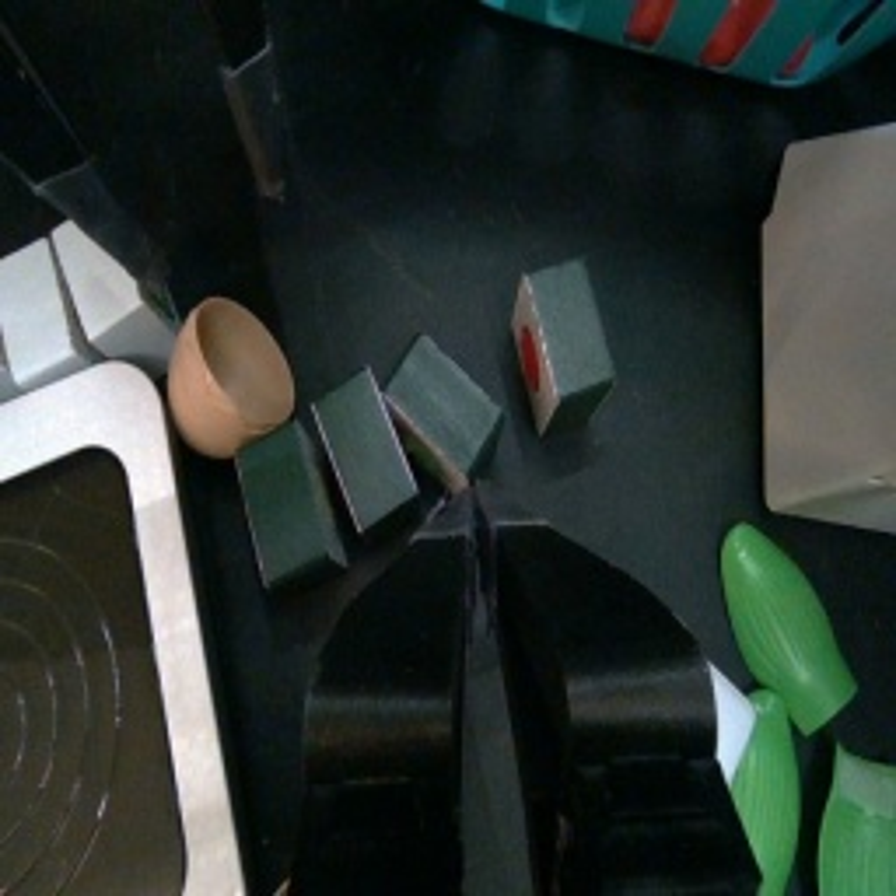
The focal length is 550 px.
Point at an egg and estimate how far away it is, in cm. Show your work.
Location: (229, 369)
Edges: (172, 408), (275, 341)
Size in the image = √((275 - 172)² + (408 - 341)²) = 123 px
Physical size ≈ 4.2 cm
Depth = focal length × physical size / size in the image = 550 × 4.2 / 123 = 18.8 cm
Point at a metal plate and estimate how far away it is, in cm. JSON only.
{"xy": [71, 614], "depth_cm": 17.0}
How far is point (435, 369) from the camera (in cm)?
18.1
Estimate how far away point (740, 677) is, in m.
0.19
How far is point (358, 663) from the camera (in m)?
0.07
